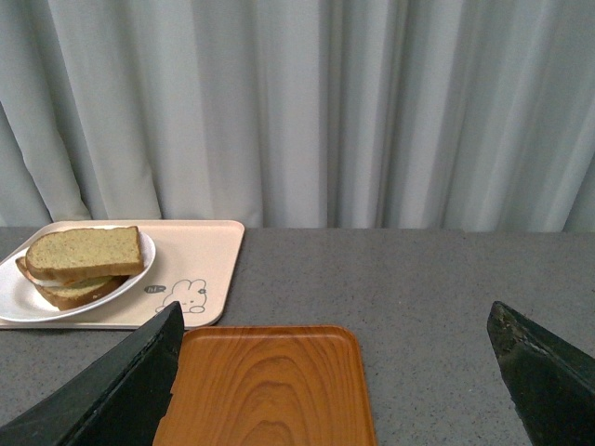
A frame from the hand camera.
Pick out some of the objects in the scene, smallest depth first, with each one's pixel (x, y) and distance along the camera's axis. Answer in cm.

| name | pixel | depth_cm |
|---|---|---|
| brown wooden board | [272, 386] | 40.3 |
| sandwich | [72, 268] | 48.6 |
| white plate | [19, 300] | 52.8 |

